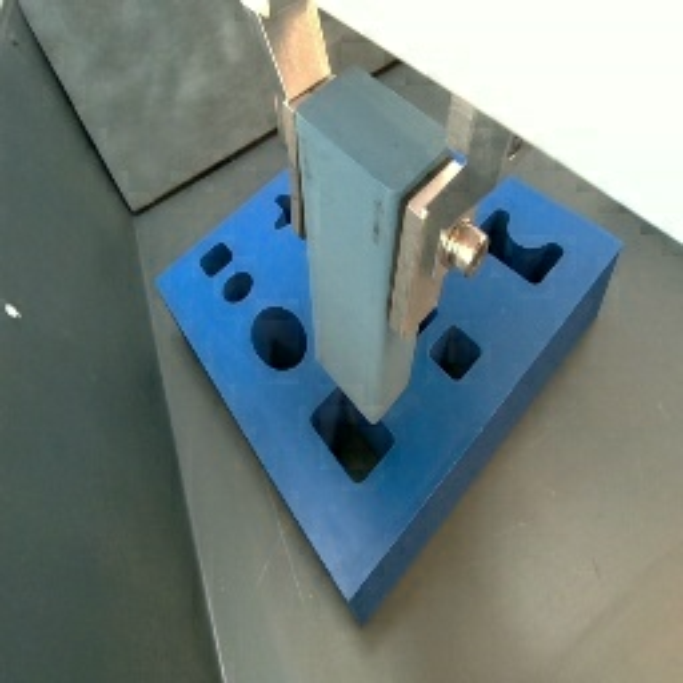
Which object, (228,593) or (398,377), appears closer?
(398,377)

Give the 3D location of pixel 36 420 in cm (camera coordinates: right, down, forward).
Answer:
(-14.9, 2.8, 20.7)

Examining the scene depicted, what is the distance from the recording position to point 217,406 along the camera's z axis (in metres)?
0.313

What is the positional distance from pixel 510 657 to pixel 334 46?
471 mm

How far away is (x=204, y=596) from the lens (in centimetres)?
24.9

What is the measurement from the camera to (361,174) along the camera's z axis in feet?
0.392

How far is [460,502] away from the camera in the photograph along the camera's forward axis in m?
0.249

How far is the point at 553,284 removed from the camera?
0.250 meters

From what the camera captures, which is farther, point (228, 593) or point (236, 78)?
point (236, 78)

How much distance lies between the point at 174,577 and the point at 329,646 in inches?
3.64

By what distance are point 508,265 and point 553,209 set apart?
0.039m

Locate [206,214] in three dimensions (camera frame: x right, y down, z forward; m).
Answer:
(-0.130, -0.100, 0.430)

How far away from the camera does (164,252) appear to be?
413 mm

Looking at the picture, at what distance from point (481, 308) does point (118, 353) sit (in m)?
0.251

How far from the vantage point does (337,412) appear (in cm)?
25.5

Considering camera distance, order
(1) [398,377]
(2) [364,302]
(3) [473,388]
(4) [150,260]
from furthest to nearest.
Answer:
(4) [150,260], (3) [473,388], (1) [398,377], (2) [364,302]

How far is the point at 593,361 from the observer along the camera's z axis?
0.908 ft
